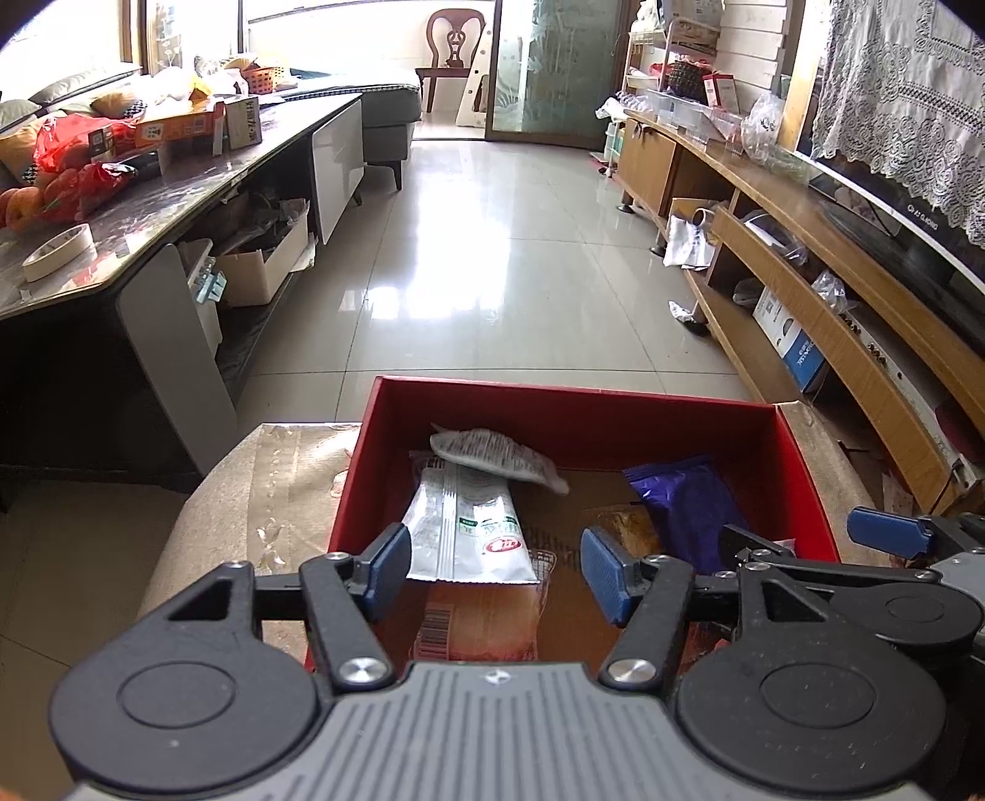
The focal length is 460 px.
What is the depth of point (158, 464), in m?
0.415
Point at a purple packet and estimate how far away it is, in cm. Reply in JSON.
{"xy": [684, 506], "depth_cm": 24.5}
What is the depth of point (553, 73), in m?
1.998
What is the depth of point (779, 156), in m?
0.771
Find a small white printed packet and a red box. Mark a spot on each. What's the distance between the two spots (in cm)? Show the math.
Small white printed packet: pixel (493, 453), depth ≈ 27.0 cm
Red box: pixel (573, 410), depth ≈ 28.5 cm
Gap in the image plane ≈ 5.7 cm
Depth gap = 28.5 - 27.0 = 1.5 cm
Straight-line distance = √(gap in the image plane² + depth gap²) = √(5.7² + 1.5²) = 5.9 cm
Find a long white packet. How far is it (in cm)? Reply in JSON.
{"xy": [468, 530], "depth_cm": 22.6}
